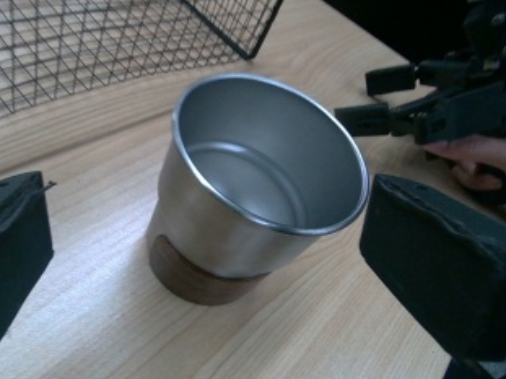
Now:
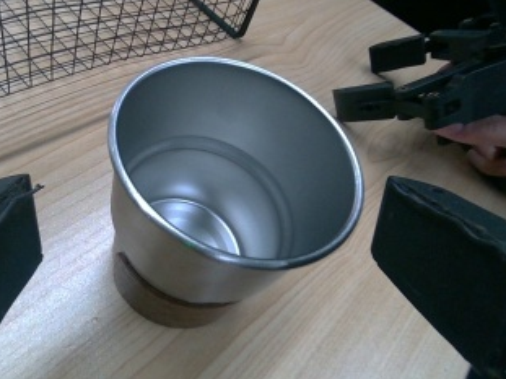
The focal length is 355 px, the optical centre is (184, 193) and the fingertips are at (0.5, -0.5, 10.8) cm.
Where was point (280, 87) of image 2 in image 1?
[298, 99]
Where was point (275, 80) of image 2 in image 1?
[294, 94]
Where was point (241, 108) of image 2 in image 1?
[264, 117]
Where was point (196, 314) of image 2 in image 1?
[225, 289]
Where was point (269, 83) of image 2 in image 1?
[288, 97]
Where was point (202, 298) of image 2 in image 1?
[234, 270]
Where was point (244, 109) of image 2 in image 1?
[266, 118]
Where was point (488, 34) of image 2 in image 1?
[469, 66]
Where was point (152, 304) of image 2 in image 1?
[186, 280]
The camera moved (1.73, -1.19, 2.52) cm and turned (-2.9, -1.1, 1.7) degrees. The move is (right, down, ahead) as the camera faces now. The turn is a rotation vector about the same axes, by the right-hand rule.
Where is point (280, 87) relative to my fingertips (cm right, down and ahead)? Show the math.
In image 1: (298, 99)
Lens distortion: small
With the camera's turn undone = (298, 99) rotated by (2.9, 1.1, -1.7) degrees = (304, 75)
Parallax in x = 304 - 280 = 24 px
Pixels from centre = 304 - 184 = 120 px
Depth = (focal length × move right - pixels from centre × move ahead) / parallax = (355 × 1.73 - 120 × 2.52) / 24 = (614.15 - 302.4) / 24 = 311.75 / 24 = 13.0 cm
Right of the camera = (x - centre x) × depth / focal length = (280 - 184) × 13.0 / 355 = 3.5 cm
Down from the camera = (y - centre y) × depth / focal length = (87 - 193) × 13.0 / 355 = -3.9 cm
Offset = (right, down, depth) - fingertips = (3.5, -3.9, 13.0) - (0.5, -0.5, 10.8) = (3.0, -3.4, 2.2) cm
Between the fingers? no
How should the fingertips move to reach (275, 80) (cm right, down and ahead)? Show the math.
In image 1: (294, 94)
Lens distortion: small
With the camera's turn undone = (294, 94) rotated by (2.9, 1.1, -1.7) degrees = (300, 70)
Parallax in x = 300 - 275 = 25 px
Pixels from centre = 300 - 184 = 116 px
Depth = (focal length × move right - pixels from centre × move ahead) / parallax = (355 × 1.73 - 116 × 2.52) / 25 = (614.15 - 292.32) / 25 = 321.83 / 25 = 12.9 cm
Right of the camera = (x - centre x) × depth / focal length = (275 - 184) × 12.9 / 355 = 3.3 cm
Down from the camera = (y - centre y) × depth / focal length = (80 - 193) × 12.9 / 355 = -4.1 cm
Offset = (right, down, depth) - fingertips = (3.3, -4.1, 12.9) - (0.5, -0.5, 10.8) = (2.8, -3.6, 2.1) cm
Between the fingers? no
